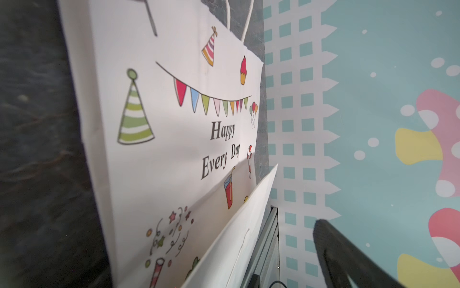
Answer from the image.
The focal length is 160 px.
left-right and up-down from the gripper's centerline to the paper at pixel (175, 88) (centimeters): 3.7 left, 6.9 up
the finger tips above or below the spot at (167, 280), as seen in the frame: above
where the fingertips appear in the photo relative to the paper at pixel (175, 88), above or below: below
